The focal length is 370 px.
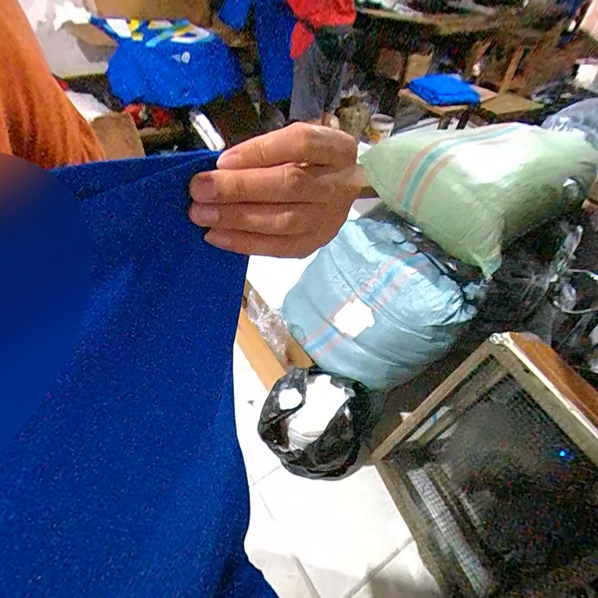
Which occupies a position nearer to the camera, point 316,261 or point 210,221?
point 210,221

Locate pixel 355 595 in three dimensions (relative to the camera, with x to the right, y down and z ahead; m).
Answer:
(0.157, 0.828, 1.036)

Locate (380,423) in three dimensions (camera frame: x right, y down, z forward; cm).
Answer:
(27.4, 41.7, 124.6)

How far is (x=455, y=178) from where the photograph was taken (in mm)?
1084

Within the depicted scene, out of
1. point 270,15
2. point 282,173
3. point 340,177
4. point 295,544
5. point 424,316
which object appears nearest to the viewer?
point 282,173

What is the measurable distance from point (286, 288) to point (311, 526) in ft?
2.695

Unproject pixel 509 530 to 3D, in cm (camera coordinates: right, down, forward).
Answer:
(59.5, 65.4, 104.6)

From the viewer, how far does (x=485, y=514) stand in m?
1.082

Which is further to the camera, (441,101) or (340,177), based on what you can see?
(441,101)

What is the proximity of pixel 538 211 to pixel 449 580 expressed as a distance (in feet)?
3.504

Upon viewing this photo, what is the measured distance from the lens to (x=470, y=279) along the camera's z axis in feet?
3.782

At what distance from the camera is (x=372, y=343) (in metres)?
1.160

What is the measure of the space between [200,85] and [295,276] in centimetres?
131.1

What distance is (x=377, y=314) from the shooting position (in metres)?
1.122

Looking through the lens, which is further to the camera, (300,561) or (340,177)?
(300,561)

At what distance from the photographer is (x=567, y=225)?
1.182m

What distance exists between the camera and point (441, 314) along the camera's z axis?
101.5 centimetres

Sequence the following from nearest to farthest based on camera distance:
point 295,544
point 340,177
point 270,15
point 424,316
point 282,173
point 282,173
point 340,177
point 424,316
point 295,544
point 270,15

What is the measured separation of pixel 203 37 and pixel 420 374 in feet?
6.601

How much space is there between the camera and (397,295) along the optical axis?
42.55 inches

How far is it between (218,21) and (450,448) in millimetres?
2595

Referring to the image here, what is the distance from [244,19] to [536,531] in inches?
107.19

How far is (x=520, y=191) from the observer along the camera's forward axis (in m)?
1.033
